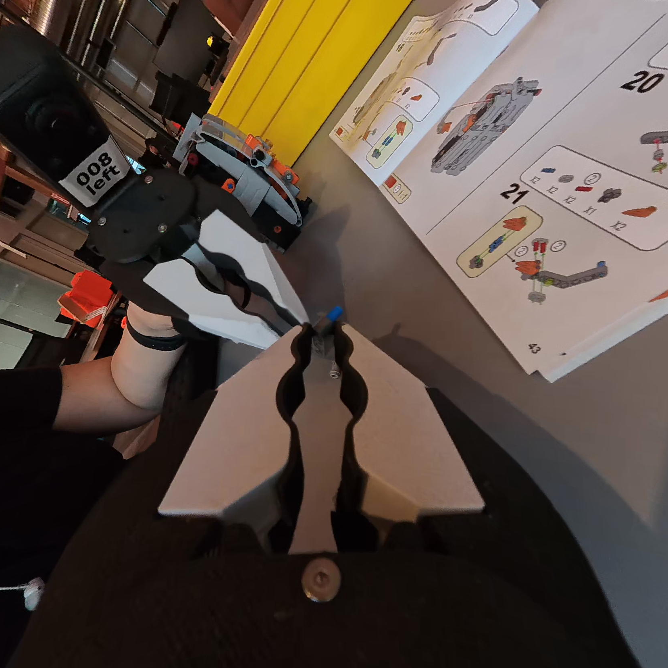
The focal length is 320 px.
nearer to lens (the spot at [101, 462] / the spot at [209, 72])	spot at [101, 462]
distance camera to the spot at [190, 379] (cm)	32.2
camera range to the spot at [422, 393] (cm)	9.3
the spot at [503, 269] depth (from camera) (cm)	14.3
the spot at [159, 137] distance from viewpoint (cm)	350.7
measured depth of the spot at [161, 496] (cm)	6.4
